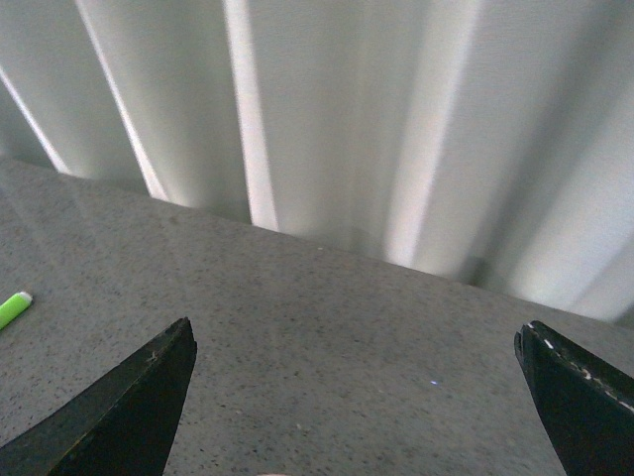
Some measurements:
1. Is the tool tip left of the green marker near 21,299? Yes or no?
No.
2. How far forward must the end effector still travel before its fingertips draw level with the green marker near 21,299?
21 cm.
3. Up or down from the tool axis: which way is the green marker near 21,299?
Down.
